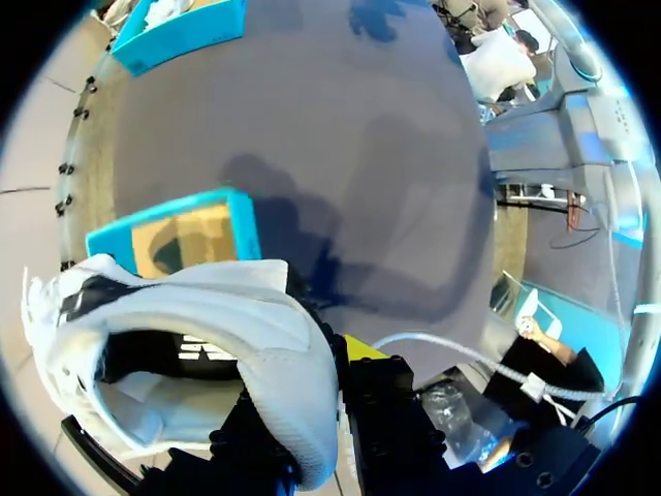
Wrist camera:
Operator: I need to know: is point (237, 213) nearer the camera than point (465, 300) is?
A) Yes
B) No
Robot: A)
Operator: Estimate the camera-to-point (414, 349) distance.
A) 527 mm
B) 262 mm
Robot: A)
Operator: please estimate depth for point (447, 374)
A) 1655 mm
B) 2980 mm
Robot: A)
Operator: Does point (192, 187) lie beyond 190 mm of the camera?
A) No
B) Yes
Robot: B)
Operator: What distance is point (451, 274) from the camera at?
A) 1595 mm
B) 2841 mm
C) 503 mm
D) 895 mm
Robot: C)
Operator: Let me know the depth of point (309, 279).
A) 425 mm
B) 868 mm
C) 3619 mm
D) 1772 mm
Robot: A)
